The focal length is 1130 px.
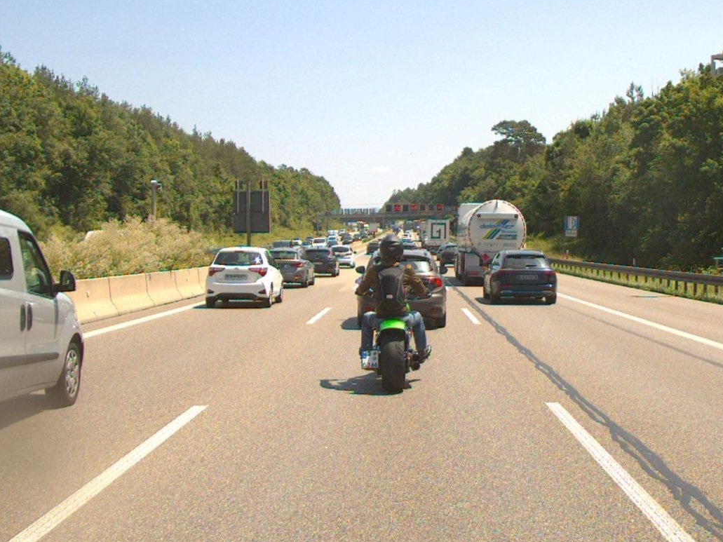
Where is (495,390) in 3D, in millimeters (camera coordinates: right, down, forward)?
(1459, 1243, 12289)

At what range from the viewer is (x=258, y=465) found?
8.07 metres

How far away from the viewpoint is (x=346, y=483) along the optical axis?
293 inches

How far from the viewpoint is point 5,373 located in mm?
9299

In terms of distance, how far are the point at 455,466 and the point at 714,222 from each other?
6441 centimetres

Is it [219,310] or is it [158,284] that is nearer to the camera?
[219,310]

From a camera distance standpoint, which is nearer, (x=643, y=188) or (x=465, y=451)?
(x=465, y=451)

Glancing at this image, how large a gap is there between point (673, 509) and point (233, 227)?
51.0 metres

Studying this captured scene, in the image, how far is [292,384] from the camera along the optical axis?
1285cm

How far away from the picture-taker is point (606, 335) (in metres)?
19.9

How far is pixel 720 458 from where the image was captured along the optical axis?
27.4ft

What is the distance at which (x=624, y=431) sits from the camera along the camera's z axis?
31.2 ft

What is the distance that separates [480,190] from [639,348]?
2834cm

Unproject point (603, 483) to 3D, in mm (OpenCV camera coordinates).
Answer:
(1575, 1320, 7328)

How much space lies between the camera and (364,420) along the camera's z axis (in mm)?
10257

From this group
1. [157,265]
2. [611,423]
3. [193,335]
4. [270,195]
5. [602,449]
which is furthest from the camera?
[270,195]

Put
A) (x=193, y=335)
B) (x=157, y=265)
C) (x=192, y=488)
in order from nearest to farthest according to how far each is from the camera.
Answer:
(x=192, y=488), (x=193, y=335), (x=157, y=265)

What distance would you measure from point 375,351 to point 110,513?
546 cm

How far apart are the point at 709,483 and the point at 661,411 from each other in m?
3.42

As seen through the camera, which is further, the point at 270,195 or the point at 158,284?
the point at 270,195

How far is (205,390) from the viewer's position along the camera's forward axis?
12385 mm

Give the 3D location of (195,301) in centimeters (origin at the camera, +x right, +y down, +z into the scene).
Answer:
(-465, 79, 3208)

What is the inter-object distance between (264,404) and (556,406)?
9.45ft
